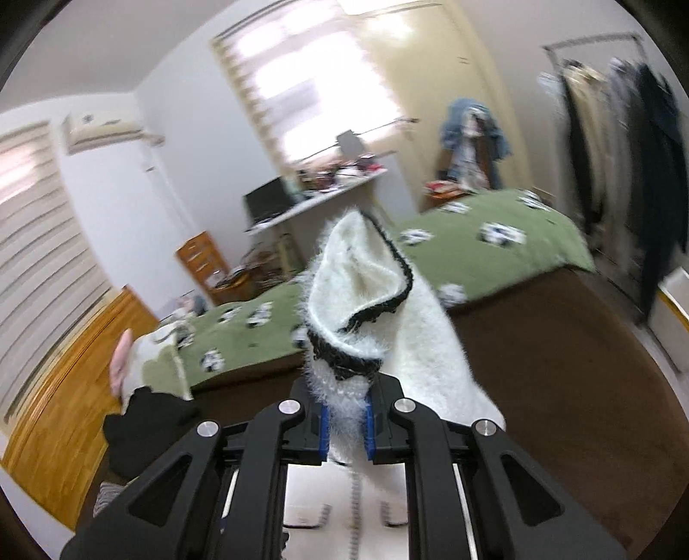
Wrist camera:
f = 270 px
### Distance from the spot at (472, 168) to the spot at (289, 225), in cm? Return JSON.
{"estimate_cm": 139}

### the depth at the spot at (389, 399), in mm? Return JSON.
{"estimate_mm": 82}

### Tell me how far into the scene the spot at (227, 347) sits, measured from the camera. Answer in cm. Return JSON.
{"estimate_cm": 80}

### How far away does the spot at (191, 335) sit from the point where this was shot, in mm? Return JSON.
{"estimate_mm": 948}

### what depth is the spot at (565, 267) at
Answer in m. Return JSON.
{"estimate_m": 0.53}

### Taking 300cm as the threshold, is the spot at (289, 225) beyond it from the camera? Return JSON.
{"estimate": false}

